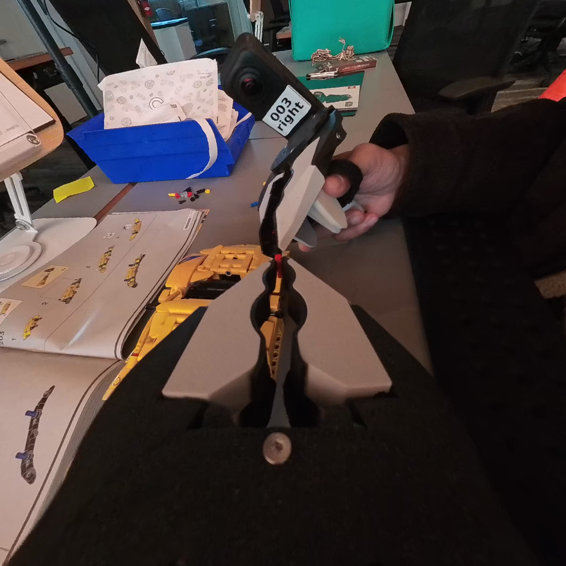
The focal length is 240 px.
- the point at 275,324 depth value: 8.0 in
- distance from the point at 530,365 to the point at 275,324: 7.6 in
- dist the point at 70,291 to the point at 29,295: 1.7 in
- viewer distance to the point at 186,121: 15.0 in
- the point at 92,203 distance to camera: 18.2 in
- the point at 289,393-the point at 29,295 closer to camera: The point at 289,393
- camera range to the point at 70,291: 11.7 in
